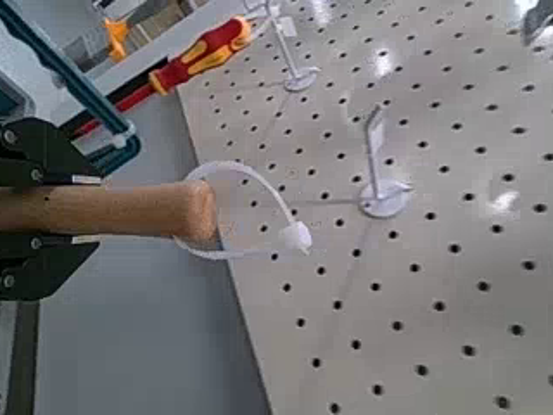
the spot at [313, 395] z-depth = 23.9cm
Euclidean distance the spot at [218, 189] to the spot at [303, 263] = 12.0cm
the spot at [381, 37] distance from lens = 38.2cm
camera-to-spot at [161, 51] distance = 57.0cm
distance from camera to the spot at [303, 263] = 28.8cm
the spot at [228, 277] distance to camera = 34.8cm
d(the spot at [313, 395], the spot at [161, 51]) = 53.2cm
lens-to-spot at [493, 45] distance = 32.6cm
